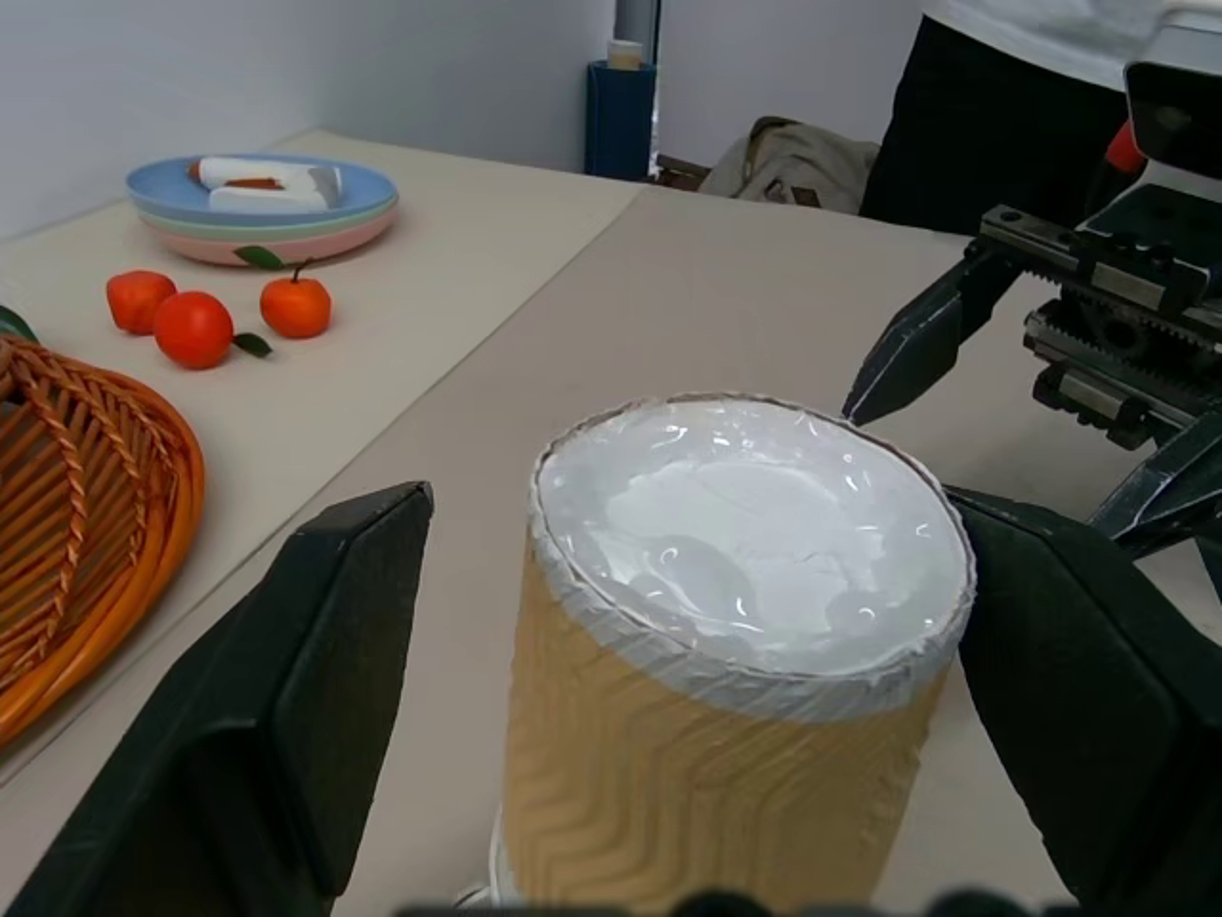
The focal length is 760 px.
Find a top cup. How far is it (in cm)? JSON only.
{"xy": [736, 652], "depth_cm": 7.4}
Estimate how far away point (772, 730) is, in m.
0.075
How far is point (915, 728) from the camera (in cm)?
8.4
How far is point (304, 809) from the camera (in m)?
0.062
